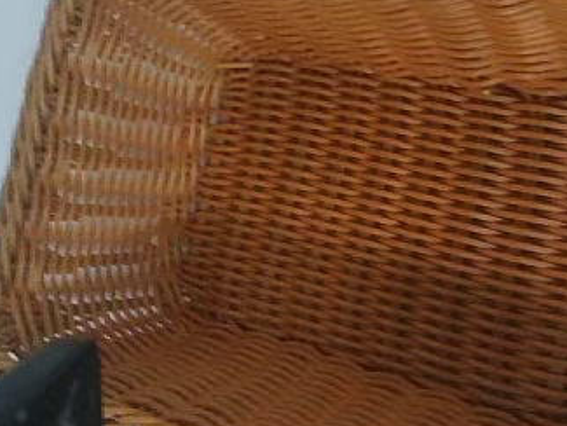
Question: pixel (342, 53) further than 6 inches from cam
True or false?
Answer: True.

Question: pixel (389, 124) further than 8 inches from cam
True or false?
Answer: True.

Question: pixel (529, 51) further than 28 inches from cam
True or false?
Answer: False.

